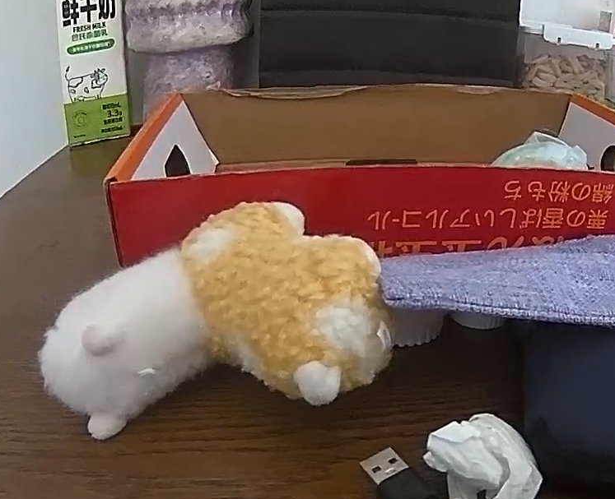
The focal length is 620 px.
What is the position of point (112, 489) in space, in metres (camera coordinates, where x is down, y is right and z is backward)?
(0.079, -0.070, -0.194)

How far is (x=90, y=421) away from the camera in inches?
8.50

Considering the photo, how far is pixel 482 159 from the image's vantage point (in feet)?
1.646

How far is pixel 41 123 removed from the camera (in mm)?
739

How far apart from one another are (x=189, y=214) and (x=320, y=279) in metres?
0.096

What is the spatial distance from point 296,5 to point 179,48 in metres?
0.120

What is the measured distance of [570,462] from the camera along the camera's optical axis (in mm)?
168

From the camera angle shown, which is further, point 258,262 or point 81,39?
point 81,39

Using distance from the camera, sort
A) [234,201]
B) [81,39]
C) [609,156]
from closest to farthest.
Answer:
[234,201], [609,156], [81,39]

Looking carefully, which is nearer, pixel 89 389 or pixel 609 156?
pixel 89 389

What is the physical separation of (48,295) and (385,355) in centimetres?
21.4

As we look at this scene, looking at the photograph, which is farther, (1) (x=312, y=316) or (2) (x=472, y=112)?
(2) (x=472, y=112)

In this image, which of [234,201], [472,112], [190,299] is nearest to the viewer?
[190,299]

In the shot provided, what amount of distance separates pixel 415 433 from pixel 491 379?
4.7cm

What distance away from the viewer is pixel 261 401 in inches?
9.18

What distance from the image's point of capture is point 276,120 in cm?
47.9

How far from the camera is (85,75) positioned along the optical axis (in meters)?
0.616

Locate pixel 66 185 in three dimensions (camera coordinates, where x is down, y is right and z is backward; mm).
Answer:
(-64, -213, -514)

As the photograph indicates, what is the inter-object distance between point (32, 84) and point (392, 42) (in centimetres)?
45.1

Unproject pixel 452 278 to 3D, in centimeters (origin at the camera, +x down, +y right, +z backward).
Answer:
(0.9, 4.9, -20.7)

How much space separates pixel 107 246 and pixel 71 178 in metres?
0.184

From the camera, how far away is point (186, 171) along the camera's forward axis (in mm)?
397

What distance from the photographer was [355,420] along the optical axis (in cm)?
22.0
